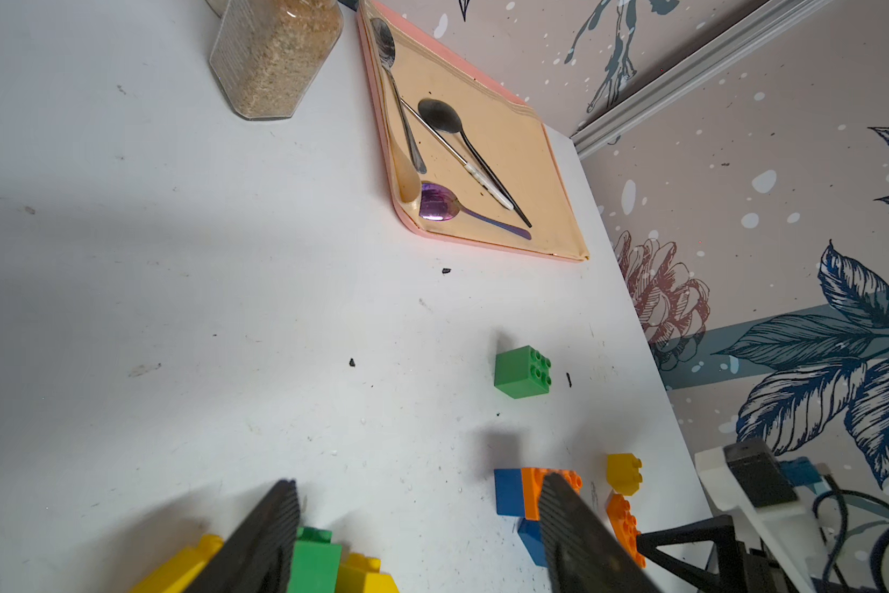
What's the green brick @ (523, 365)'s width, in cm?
~4.9 centimeters

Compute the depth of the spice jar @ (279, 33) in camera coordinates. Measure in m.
~0.207 meters

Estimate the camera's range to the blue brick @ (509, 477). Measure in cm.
~29.5 centimeters

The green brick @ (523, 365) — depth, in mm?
~329 millimeters

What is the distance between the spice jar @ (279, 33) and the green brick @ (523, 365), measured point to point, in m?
~0.294 meters

